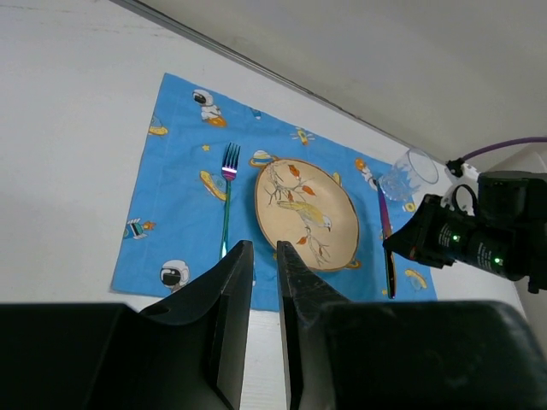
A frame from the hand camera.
the spot at (394,75) vs the fork @ (228,201) depth delta (cm): 23.2
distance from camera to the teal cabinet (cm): not visible
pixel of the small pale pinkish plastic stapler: small pale pinkish plastic stapler not found
